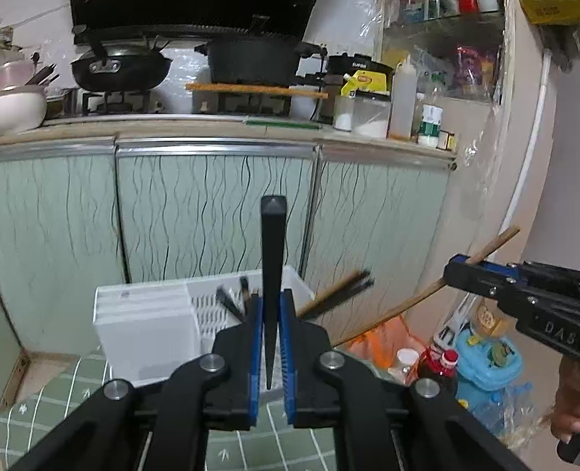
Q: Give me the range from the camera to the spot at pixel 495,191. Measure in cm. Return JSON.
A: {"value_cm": 67.2}
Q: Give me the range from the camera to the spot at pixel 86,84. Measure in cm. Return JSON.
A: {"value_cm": 64.1}
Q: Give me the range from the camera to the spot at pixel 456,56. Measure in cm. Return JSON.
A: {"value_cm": 77.0}
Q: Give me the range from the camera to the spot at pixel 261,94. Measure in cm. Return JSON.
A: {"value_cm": 87.4}
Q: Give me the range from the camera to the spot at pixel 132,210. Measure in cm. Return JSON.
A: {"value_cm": 61.6}
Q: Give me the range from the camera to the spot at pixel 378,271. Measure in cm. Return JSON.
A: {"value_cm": 87.0}
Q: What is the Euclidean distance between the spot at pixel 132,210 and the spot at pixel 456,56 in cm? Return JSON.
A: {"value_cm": 105.9}
